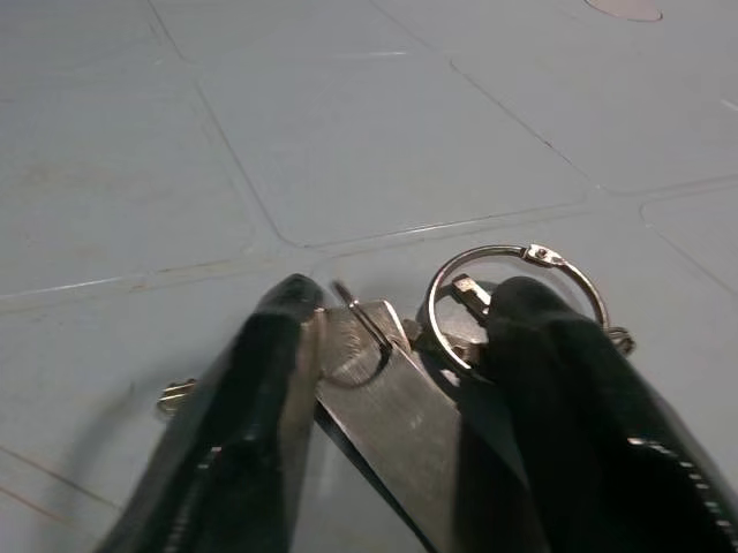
Query: Quick one: depth of the point at (60,160)?
(A) 7.8 cm (B) 2.5 cm (C) 4.4 cm (D) 13.8 cm
Result: D
Query: Depth difference? the point at (671,131) vs. the keys at (393,381).
(A) 4.1 cm (B) 16.2 cm (C) 8.1 cm
Result: C
Query: Does the point at (491,469) lie farther from the camera than the point at (714,296)?
(A) No (B) Yes
Result: A
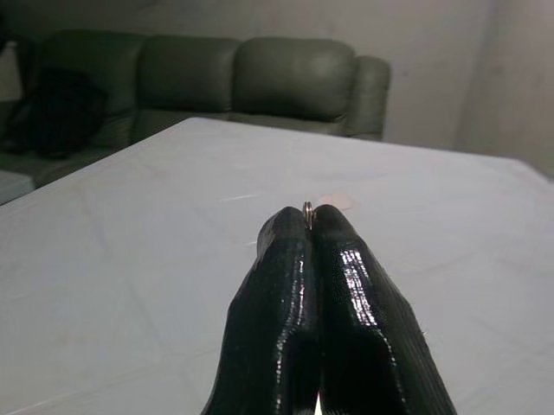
Query: Quick one: depth of the point at (142,393)?
(A) 19.7 cm (B) 28.4 cm
Result: A
Query: Depth difference? the point at (107,186) vs. the point at (130,261).
(A) 14.6 cm (B) 7.2 cm
Result: A
Query: Does the point at (92,246) lie farther from the camera than the point at (248,277)?
(A) No (B) Yes
Result: B
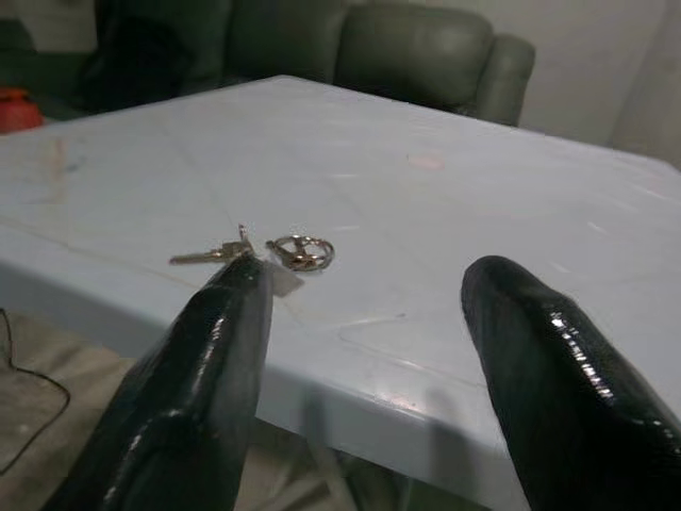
Query: Quick one: depth of the point at (429,294)?
(A) 17.5 cm (B) 25.6 cm
Result: B
Query: Depth difference? the point at (482,204) vs. the point at (389,324).
(A) 10.6 cm (B) 17.5 cm
Result: B
